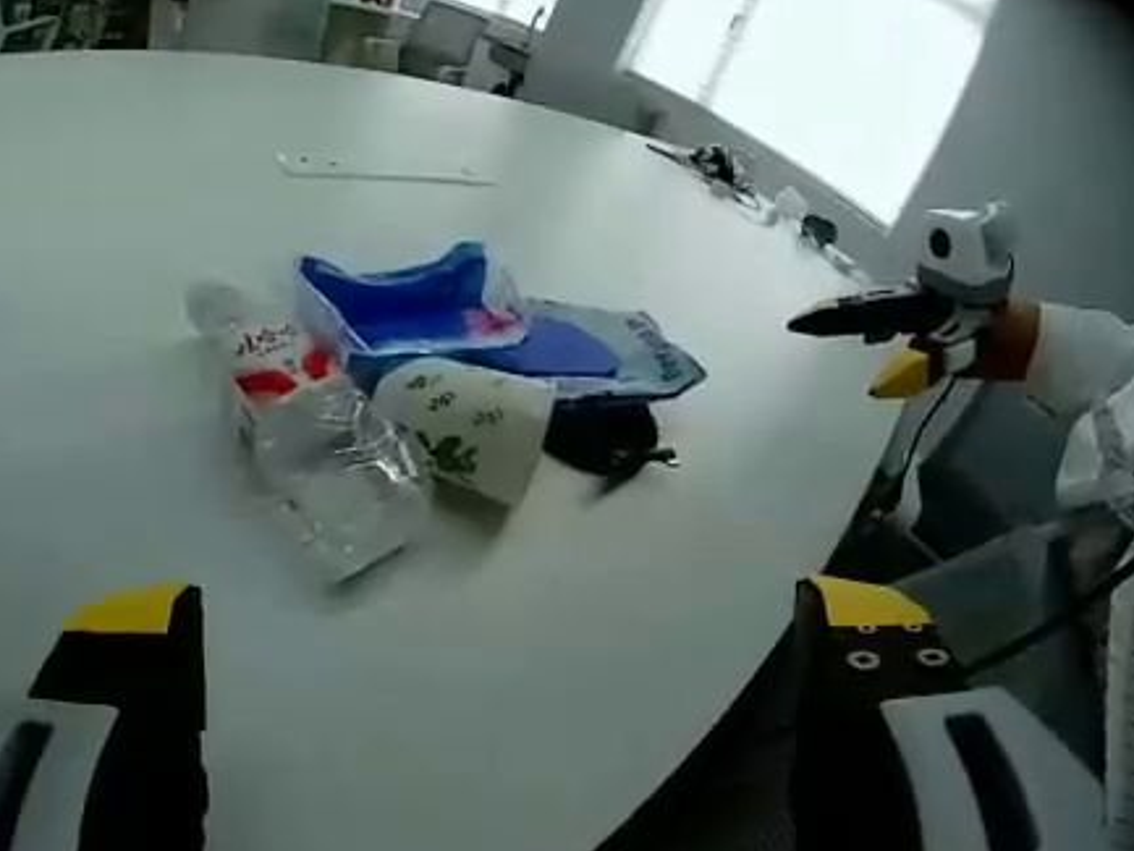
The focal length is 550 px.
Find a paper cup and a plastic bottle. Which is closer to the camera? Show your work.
Paper cup: at (477, 420), depth ≈ 24.8 cm
Plastic bottle: at (339, 464), depth ≈ 21.4 cm
Compare the depths: 21.4 < 24.8
Closer to the camera: plastic bottle
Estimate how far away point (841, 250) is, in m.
2.099
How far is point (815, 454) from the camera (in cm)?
45.3
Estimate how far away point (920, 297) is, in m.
0.340
